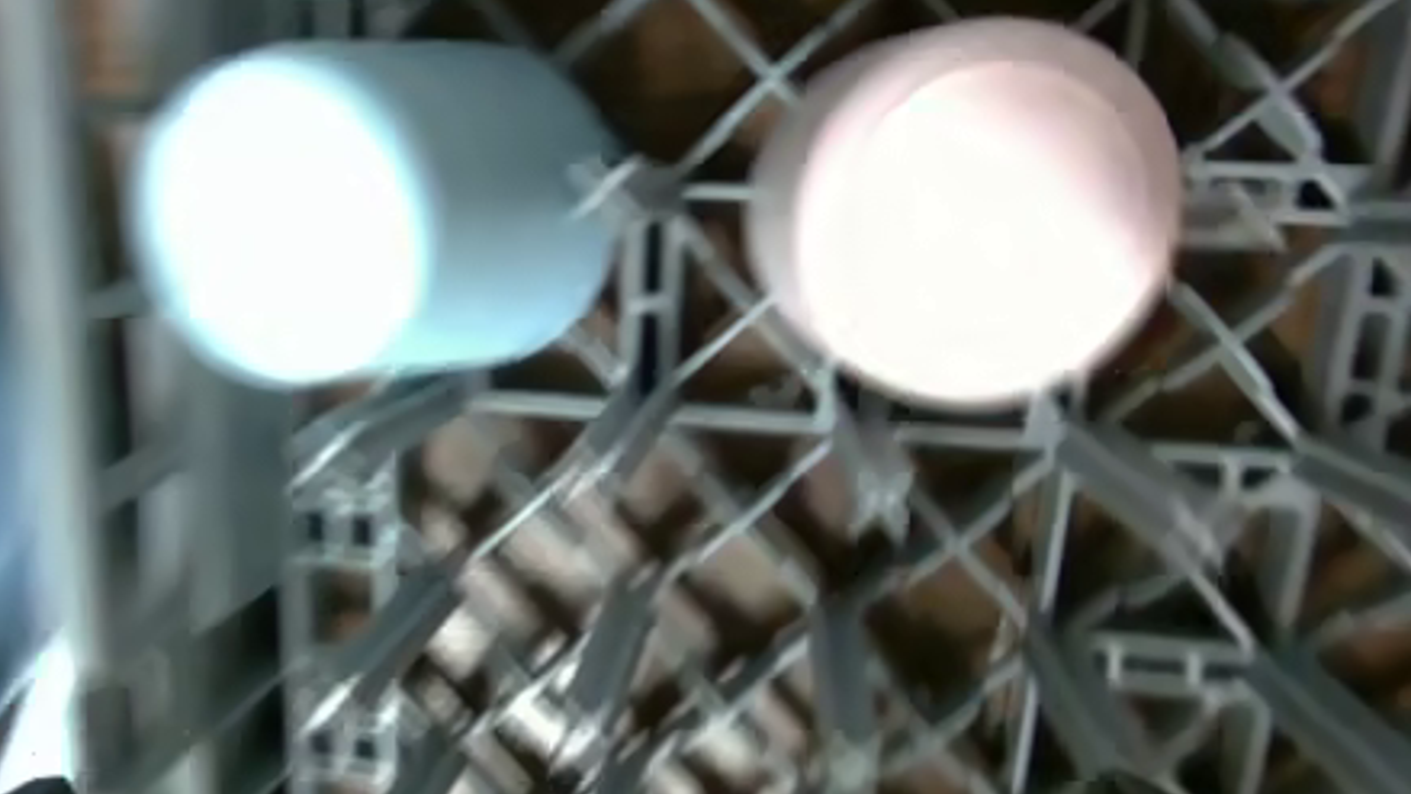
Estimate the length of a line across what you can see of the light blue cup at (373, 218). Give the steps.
Actual span ≈ 5.8 cm
Opposite edges: (360, 43), (385, 373)
Span in the image = √((385 - 360)² + (373 - 43)²) = 331 px
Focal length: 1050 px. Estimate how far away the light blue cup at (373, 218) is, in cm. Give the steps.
Depth = focal length · actual span / span in the image = 1050 · 5.8 / 331 = 18.4 cm
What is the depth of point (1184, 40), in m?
0.228
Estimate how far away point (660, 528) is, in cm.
28.4
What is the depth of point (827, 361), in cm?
25.5
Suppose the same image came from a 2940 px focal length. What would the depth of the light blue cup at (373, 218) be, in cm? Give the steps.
Depth = focal length · actual span / span in the image = 2940 · 5.8 / 331 = 51.5 cm
